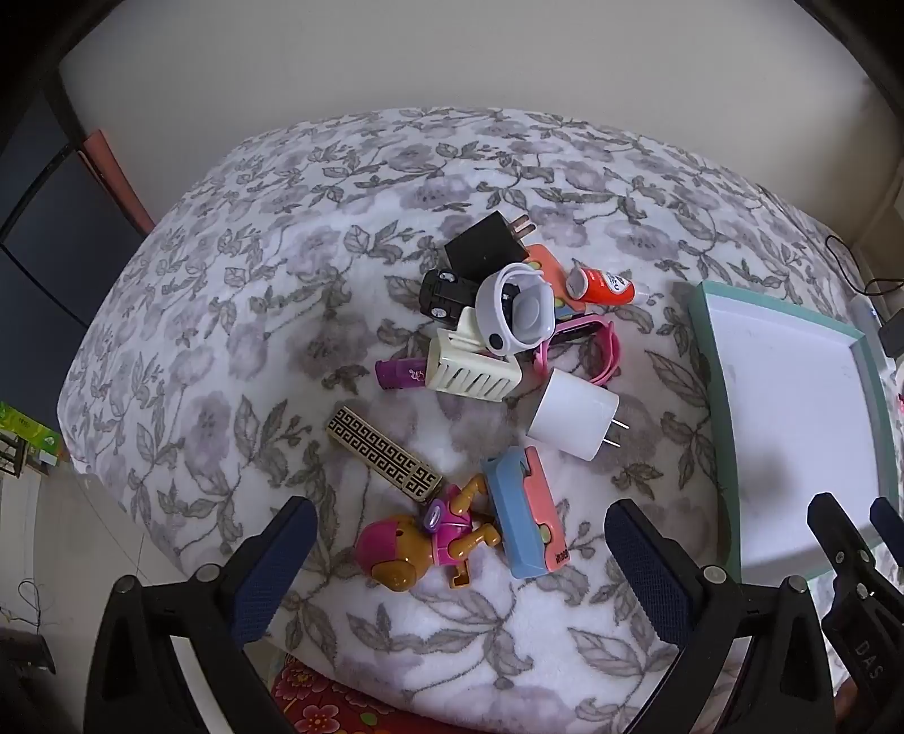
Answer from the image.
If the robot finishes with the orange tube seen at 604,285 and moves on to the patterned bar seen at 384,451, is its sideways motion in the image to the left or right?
left
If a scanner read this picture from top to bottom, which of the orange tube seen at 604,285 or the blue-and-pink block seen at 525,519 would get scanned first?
the orange tube
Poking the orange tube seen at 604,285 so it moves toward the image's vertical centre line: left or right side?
right
